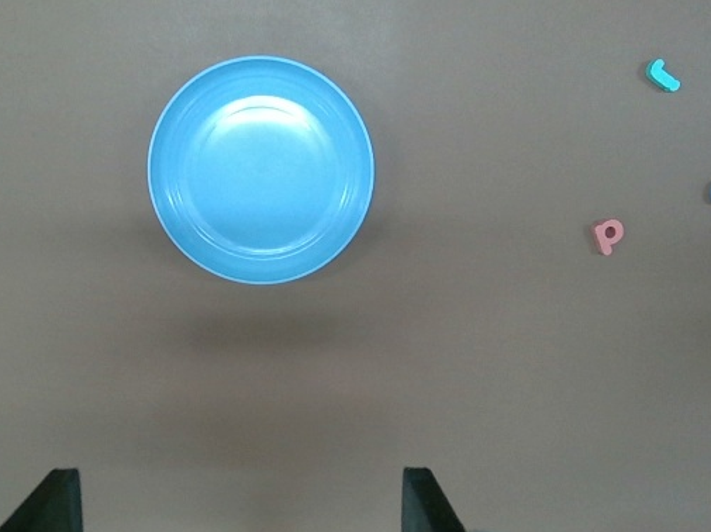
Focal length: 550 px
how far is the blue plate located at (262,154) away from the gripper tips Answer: My estimate: 0.368 m.
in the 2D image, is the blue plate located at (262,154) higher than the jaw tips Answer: Yes.
